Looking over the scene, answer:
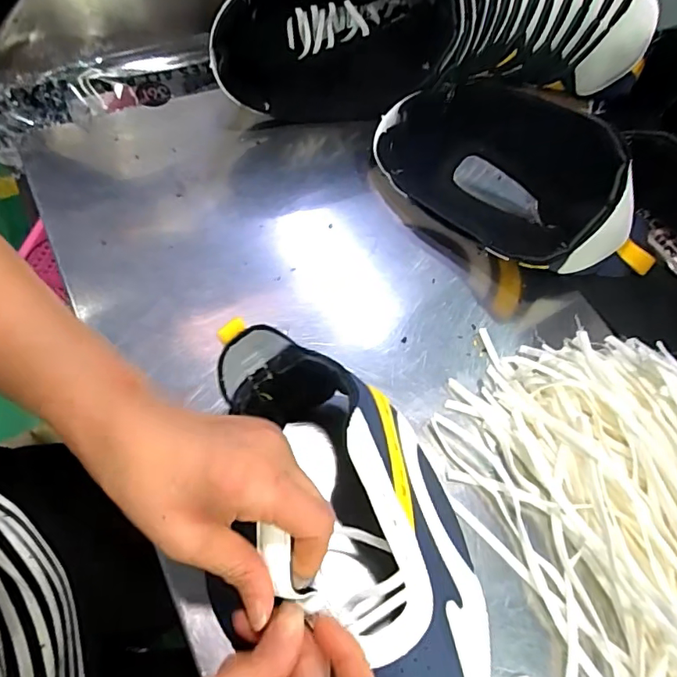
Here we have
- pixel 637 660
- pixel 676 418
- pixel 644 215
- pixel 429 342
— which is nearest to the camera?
pixel 637 660

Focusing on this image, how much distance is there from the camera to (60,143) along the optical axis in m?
0.482

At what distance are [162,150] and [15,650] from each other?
40.8 centimetres

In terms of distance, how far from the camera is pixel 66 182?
0.462 metres

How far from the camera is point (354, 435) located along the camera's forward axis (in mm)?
266

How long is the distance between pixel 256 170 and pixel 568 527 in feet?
1.325

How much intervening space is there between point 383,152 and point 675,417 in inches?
13.17

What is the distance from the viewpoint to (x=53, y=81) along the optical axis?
1.640ft

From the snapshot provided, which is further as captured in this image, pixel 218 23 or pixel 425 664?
pixel 218 23

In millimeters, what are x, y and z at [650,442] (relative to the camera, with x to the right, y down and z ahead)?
(205, 68, 332)

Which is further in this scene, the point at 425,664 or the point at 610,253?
the point at 610,253

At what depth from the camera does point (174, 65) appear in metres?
0.550

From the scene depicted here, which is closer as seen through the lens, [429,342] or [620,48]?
[429,342]

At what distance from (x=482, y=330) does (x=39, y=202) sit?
1.301 ft

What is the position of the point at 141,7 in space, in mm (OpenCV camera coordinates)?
(-195, -327, 498)

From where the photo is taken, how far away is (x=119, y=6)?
486 mm

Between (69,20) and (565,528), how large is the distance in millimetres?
605

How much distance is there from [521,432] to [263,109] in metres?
0.389

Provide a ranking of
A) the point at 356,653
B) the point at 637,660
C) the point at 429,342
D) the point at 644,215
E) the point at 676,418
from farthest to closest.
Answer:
the point at 644,215
the point at 429,342
the point at 676,418
the point at 637,660
the point at 356,653

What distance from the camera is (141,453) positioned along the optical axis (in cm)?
23.5

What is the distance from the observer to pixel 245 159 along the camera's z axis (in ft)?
1.638

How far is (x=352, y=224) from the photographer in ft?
1.505

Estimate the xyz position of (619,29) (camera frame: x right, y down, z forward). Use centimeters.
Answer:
(28.3, -31.1, 50.7)
